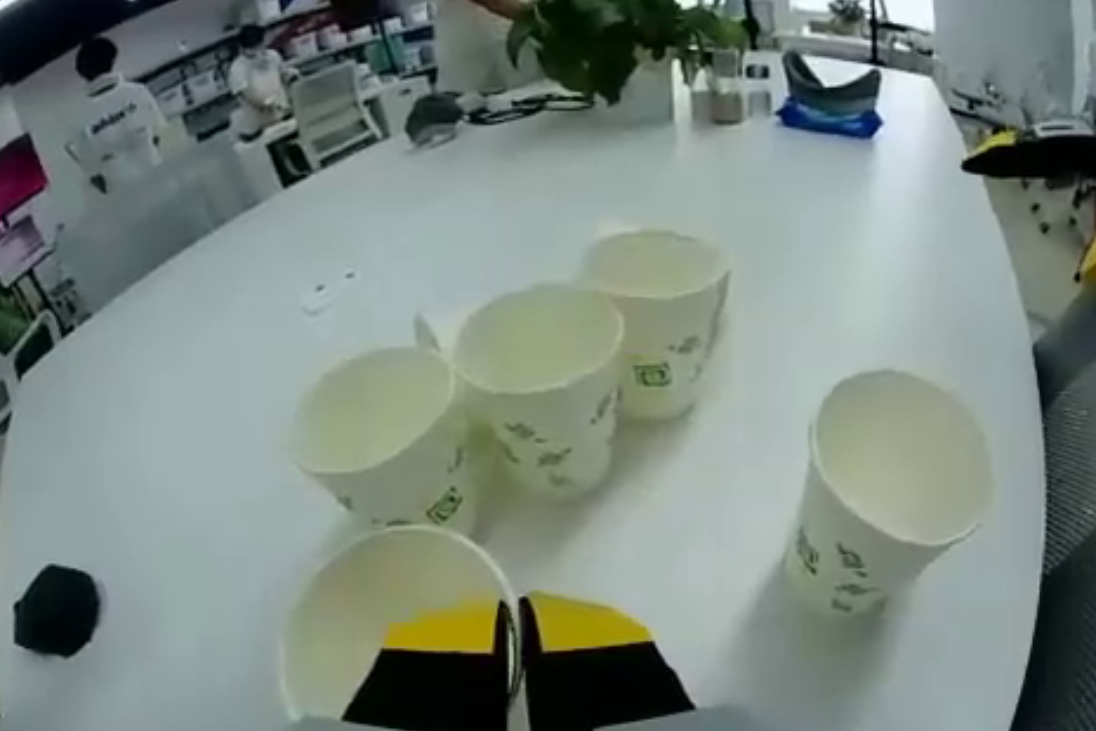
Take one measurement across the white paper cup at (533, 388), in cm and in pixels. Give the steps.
True size ~ 9.2 cm
Edge pixels: (525, 484), (543, 287)
Size in pixels = sqrt((543 - 525)**2 + (484 - 287)**2) = 198 px
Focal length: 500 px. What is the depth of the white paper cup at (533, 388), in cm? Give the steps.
Depth = focal length * true size / size in pixels = 500 * 9.2 / 198 = 23.2 cm
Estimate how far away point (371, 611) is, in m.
0.126
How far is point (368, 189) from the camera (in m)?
0.772
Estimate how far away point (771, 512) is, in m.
0.205
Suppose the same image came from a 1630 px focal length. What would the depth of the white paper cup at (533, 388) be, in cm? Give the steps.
Depth = focal length * true size / size in pixels = 1630 * 9.2 / 198 = 75.7 cm
